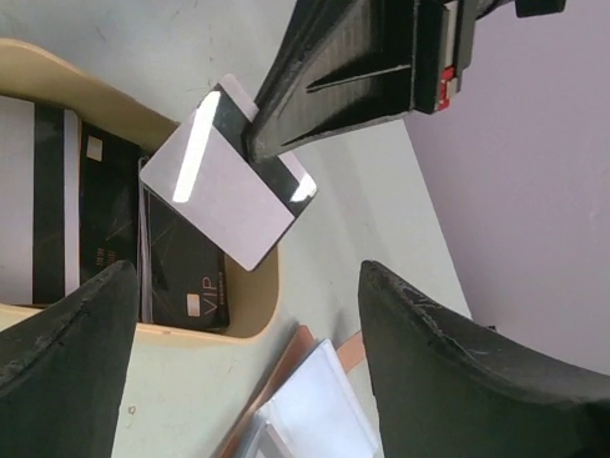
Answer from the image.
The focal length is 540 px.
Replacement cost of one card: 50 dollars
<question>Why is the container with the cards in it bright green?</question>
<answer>It's beige, not green.</answer>
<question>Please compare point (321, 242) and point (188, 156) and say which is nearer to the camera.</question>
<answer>point (188, 156)</answer>
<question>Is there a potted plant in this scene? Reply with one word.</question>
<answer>No</answer>
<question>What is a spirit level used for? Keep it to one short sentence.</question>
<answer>It checks whether a surface is perfectly horizontal or vertical.</answer>
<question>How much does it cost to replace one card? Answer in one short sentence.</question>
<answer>Replacing one card costs 50 dollars.</answer>
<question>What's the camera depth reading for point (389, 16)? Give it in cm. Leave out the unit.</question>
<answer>22.9</answer>
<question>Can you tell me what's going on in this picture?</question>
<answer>A dark gripper holds a white and black card above a beige container with more cards in it, on a light surface.</answer>
